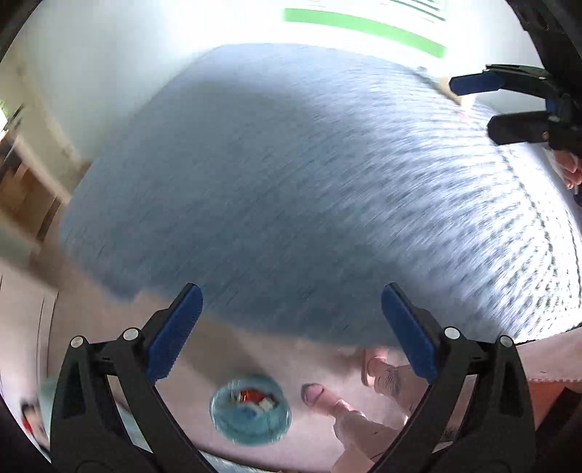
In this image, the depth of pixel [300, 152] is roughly 266 millimetres.
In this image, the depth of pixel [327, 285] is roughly 194 millimetres.
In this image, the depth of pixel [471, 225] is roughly 226 millimetres.
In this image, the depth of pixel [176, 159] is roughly 262 millimetres.
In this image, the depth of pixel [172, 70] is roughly 569 millimetres.
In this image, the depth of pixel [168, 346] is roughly 72 millimetres.
